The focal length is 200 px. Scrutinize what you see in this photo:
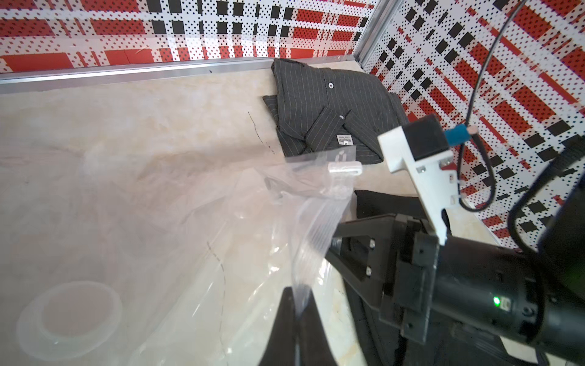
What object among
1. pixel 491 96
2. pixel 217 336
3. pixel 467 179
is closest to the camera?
pixel 217 336

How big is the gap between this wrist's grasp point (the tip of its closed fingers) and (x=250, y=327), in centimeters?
18.2

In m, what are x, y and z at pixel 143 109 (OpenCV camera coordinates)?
(-0.229, -0.101, 0.310)

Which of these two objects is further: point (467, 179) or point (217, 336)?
point (467, 179)

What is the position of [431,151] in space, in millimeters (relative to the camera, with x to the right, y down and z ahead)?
(101, -20, 151)

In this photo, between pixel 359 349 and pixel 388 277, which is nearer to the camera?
pixel 388 277

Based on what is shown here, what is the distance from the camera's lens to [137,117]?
0.990 feet

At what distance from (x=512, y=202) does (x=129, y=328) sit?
684mm

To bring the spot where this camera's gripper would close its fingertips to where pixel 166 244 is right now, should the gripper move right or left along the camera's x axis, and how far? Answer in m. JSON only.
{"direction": "left", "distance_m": 0.152}

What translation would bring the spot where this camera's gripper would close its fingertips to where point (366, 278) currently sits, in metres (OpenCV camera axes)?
(0.059, 0.026, 0.076)

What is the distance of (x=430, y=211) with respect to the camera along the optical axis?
0.140 metres

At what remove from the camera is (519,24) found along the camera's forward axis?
0.363m

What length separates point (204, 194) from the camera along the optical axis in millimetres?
283

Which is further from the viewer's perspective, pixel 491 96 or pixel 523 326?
pixel 491 96

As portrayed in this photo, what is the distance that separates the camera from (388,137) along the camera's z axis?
16.3cm

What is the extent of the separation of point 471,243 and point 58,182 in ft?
1.359

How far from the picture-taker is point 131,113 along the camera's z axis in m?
0.301

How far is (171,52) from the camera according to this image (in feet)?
1.260

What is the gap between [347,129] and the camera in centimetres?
41.3

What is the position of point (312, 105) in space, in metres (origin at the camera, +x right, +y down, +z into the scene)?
(0.035, -0.138, 0.402)

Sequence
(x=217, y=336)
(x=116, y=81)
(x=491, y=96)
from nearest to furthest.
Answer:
1. (x=217, y=336)
2. (x=116, y=81)
3. (x=491, y=96)

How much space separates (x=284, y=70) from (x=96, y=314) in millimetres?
429

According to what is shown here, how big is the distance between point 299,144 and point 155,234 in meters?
0.245

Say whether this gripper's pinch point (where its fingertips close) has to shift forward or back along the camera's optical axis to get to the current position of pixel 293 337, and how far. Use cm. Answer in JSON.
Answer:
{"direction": "back", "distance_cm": 2.8}

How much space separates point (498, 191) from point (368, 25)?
494 millimetres

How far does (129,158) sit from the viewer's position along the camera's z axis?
0.273 m

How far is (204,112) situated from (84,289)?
25.7cm
